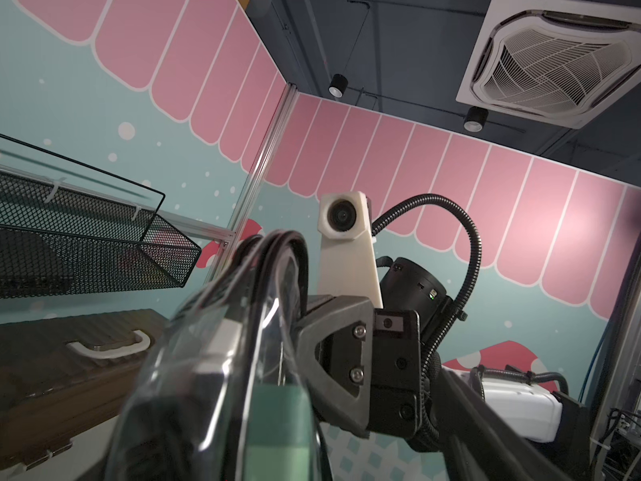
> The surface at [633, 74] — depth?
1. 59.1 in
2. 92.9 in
1. 59.1 in
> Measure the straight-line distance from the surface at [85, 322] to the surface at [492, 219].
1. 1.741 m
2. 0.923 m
2. 0.923 m
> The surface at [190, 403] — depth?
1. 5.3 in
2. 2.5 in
2. 2.5 in
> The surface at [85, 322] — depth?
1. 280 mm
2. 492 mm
2. 492 mm
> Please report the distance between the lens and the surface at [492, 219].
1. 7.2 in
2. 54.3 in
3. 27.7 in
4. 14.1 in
3. 27.7 in
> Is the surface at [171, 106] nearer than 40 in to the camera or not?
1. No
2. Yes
2. Yes
